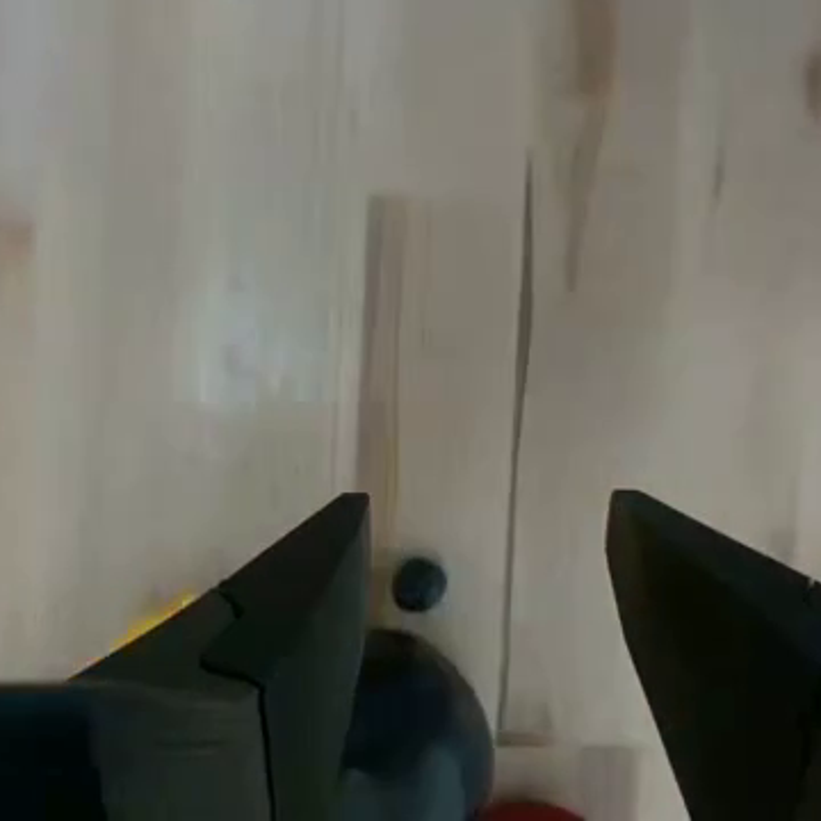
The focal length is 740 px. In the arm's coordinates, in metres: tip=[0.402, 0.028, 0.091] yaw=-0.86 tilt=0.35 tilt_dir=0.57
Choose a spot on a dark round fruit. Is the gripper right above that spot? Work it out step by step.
Dark round fruit: at (404, 719)
Going straight down, the gripper lands at: (454, 471)
Gap right in the image ≈ -0.014 m
Gap up in the image ≈ -0.055 m
Image right, in the arm's axes = (cos(yaw), sin(yaw)) = (cos(-0.86), sin(-0.86)) = (0.652, -0.758)
Image up, in the arm's axes = (-sin(yaw), cos(yaw)) = (0.758, 0.652)
Move = gap right × image right + gap up × image up = -0.014 × (0.652, -0.758) + (-0.055) × (0.758, 0.652) = (-0.051, -0.025) m
Goal = tip + move = (0.402, 0.028) + (-0.051, -0.025) = (0.351, 0.003) m
Distance to move = √((-0.051)² + (-0.025)²) = 0.057 m
Lined up (within 0.02 m)? 0.057 ≥ 0.02, so no
